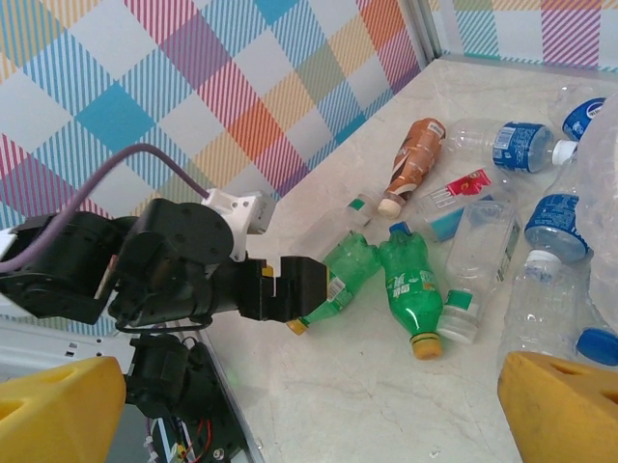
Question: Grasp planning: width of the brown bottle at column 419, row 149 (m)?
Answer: About 0.048 metres.

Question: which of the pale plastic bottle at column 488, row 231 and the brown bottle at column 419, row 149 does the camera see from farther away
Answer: The brown bottle.

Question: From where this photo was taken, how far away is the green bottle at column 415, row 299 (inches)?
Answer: About 16.8 inches.

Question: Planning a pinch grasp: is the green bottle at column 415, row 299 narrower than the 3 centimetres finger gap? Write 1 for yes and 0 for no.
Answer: 0

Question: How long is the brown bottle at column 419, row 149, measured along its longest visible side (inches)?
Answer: About 6.7 inches.

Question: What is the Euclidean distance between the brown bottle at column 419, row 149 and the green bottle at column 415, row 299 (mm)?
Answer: About 255 millimetres.

